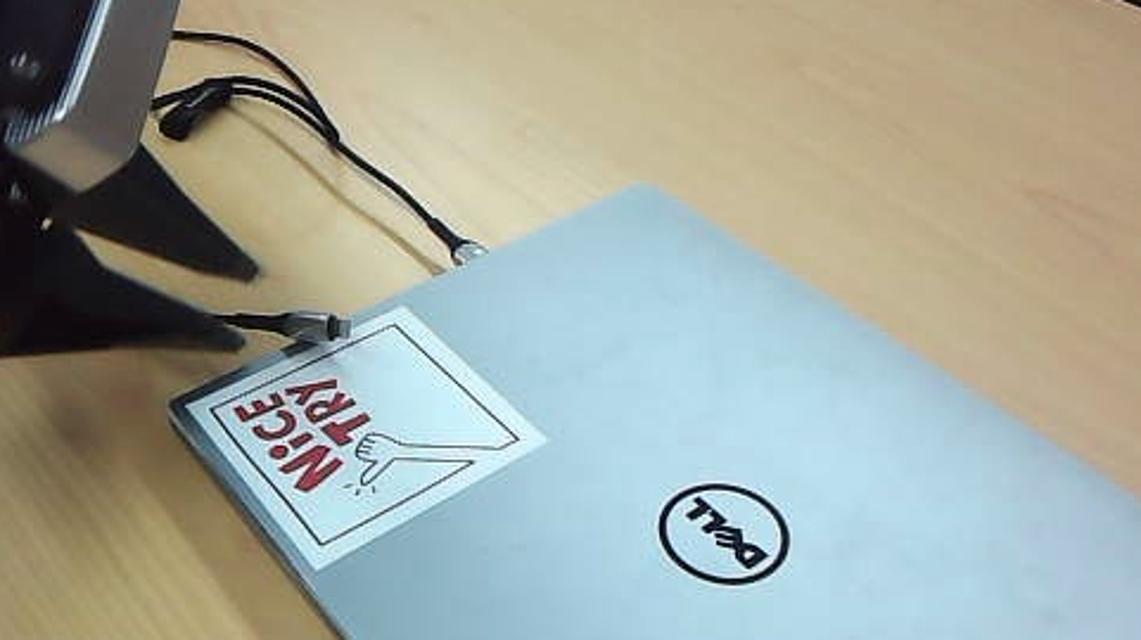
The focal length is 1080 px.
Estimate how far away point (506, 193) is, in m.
0.498
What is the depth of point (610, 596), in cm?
31.9
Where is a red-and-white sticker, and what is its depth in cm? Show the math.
Location: (364, 430)
Opposite edges: (249, 488), (467, 367)
Size in the image = √((467 − 249)² + (488 − 367)²) = 249 px
Actual size ≈ 8.9 cm
Depth = focal length × actual size ÷ size in the image = 1080 × 8.9 ÷ 249 = 38.6 cm
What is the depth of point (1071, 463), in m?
0.354
